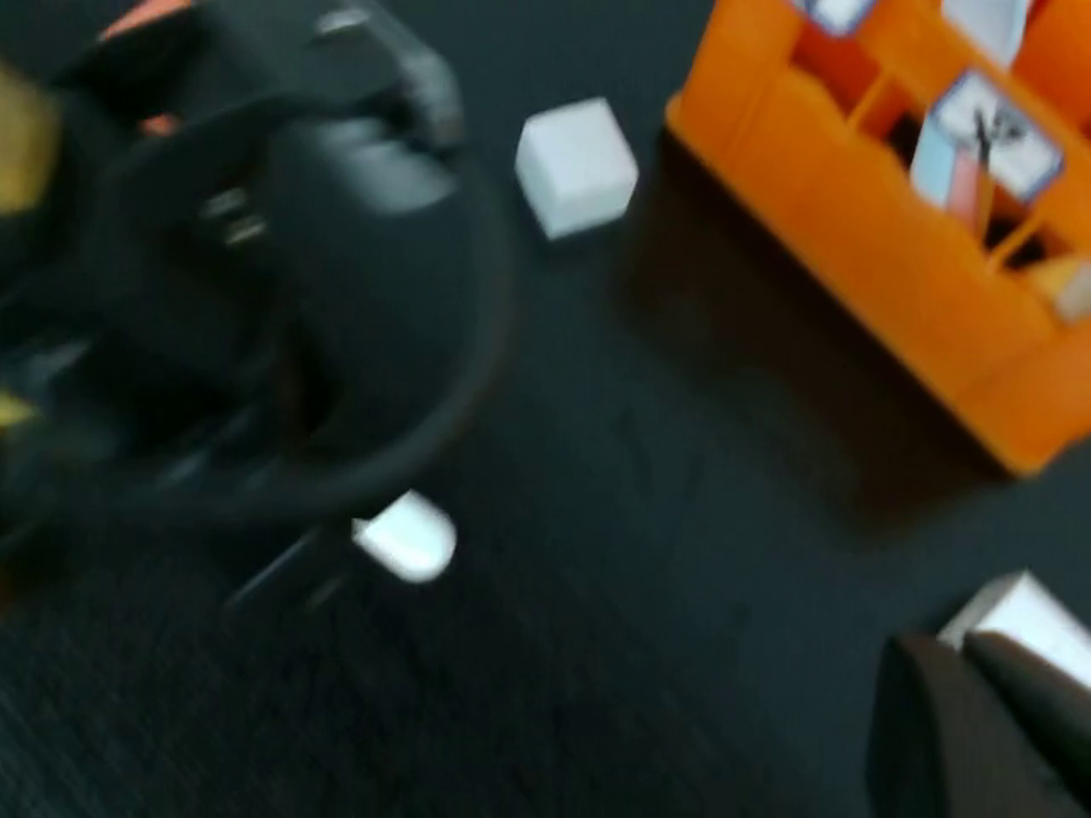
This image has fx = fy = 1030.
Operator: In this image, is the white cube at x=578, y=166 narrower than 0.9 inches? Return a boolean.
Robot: False
